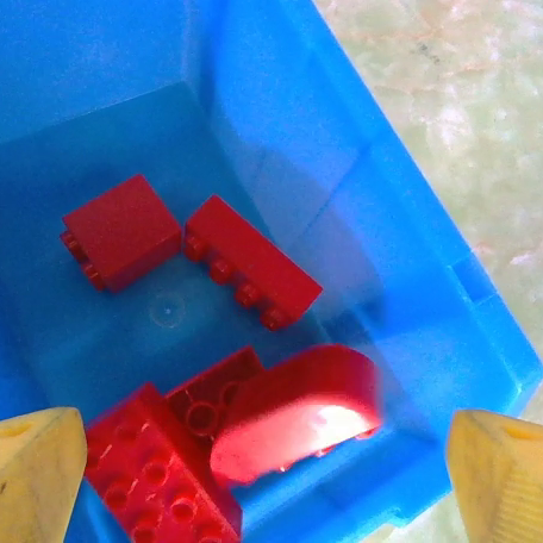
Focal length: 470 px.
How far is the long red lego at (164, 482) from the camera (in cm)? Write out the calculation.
True size ≈ 3.7 cm
Opposite edges: (116, 517), (203, 454)
Size in pixels = √((203 − 116)² + (517 − 454)²) = 107 px
Distance = focal length × true size / size in pixels = 470 × 3.7 / 107 = 16.3 cm
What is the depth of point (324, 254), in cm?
19.4
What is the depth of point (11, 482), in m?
0.067
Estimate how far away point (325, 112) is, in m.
0.150
